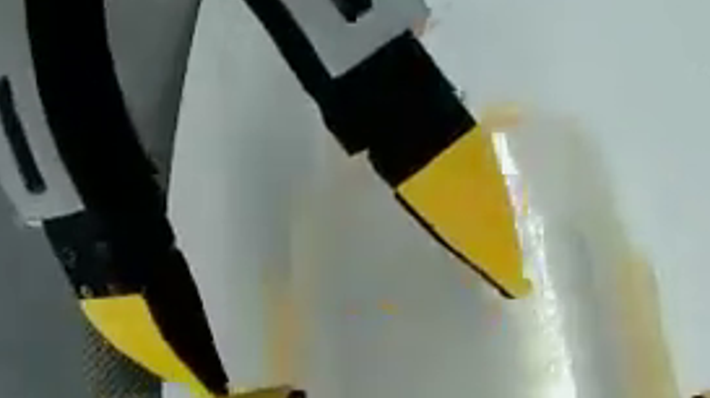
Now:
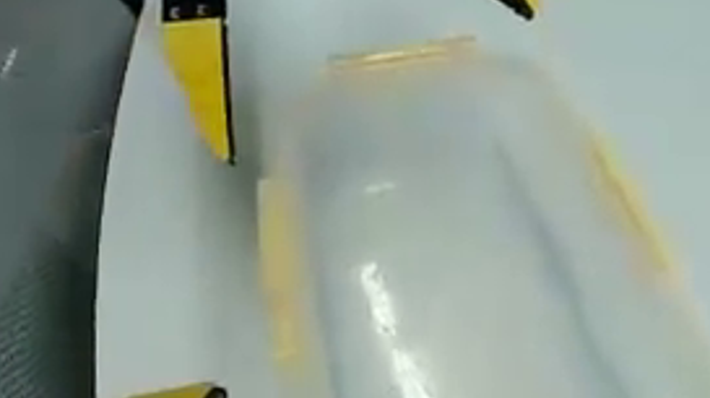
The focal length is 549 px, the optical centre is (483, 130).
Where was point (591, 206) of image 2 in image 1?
[651, 255]
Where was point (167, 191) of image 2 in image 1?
[221, 201]
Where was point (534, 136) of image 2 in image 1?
[604, 156]
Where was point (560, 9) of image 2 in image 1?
out of view
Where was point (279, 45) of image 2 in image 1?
hidden
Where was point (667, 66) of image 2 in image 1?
out of view
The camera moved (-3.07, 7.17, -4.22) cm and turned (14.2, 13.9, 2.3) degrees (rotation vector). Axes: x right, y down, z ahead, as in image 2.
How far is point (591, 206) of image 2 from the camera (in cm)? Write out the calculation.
In image 1: (651, 255)
Lens distortion: too large to triangulate
Depth by eye ~ 26.0 cm
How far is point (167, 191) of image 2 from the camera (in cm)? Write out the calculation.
In image 1: (221, 201)
Lens distortion: too large to triangulate
Depth by eye ~ 24.8 cm
